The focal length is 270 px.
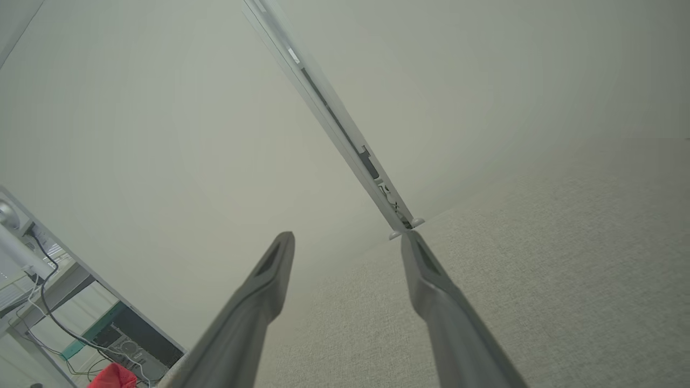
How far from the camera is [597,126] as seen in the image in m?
0.64

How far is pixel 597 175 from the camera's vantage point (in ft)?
1.04

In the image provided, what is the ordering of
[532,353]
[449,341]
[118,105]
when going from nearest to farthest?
[449,341] → [532,353] → [118,105]

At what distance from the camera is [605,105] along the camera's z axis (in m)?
0.62

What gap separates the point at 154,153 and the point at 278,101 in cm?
40.3

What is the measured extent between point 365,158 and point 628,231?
1.865 ft

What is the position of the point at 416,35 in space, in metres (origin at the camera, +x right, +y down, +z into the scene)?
(0.165, -0.412, 0.605)

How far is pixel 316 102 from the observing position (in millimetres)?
685

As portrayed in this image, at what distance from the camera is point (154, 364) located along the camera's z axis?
1401 millimetres

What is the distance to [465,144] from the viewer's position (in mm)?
687

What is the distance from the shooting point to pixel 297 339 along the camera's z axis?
391 mm

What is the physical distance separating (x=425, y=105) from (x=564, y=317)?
0.58m

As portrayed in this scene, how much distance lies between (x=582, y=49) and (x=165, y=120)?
3.454 ft

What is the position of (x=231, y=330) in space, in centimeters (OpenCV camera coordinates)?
(-2.8, 2.9, 6.4)

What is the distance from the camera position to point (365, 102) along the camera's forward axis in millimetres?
674

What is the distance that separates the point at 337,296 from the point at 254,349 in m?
0.38

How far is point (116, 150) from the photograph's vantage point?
0.76 meters

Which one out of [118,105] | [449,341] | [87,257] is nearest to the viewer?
[449,341]

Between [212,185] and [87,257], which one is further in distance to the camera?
[87,257]

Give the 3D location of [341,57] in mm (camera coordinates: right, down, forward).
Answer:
(-8, -381, 639)

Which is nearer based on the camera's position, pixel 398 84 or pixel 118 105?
pixel 398 84

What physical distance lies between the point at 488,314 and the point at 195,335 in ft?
3.66
